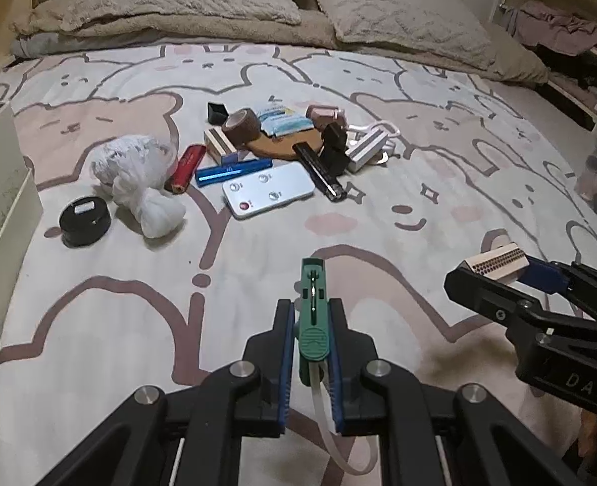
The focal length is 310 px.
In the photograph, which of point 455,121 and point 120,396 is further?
point 455,121

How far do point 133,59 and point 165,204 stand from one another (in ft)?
1.717

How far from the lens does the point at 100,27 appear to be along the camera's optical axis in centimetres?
52.5

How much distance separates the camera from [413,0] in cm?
77.6

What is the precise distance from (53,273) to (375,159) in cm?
35.7

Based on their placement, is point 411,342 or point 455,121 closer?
point 411,342

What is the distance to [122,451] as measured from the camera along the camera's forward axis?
0.052 meters

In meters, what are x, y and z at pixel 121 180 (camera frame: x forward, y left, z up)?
(0.225, 0.147, 0.050)

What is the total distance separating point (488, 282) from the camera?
13.2cm

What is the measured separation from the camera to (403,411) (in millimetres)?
63

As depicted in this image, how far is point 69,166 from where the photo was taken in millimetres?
285

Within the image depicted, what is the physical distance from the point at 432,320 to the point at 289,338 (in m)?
0.162

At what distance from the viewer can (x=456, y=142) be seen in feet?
1.514

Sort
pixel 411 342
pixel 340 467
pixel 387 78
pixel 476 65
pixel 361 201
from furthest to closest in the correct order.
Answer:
pixel 476 65
pixel 387 78
pixel 361 201
pixel 411 342
pixel 340 467

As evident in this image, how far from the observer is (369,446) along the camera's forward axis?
152 mm

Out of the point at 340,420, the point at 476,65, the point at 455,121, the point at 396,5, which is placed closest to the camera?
the point at 340,420

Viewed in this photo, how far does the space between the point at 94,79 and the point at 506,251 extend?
67.3 cm

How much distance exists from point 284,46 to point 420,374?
2.711ft

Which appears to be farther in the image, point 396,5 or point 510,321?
point 396,5

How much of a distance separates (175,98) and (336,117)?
0.257 meters

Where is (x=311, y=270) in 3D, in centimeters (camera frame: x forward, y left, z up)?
(13.2, -0.6, -1.2)

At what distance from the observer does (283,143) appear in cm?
34.7

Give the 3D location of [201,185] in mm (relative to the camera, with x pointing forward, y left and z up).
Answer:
(294, 97, 56)
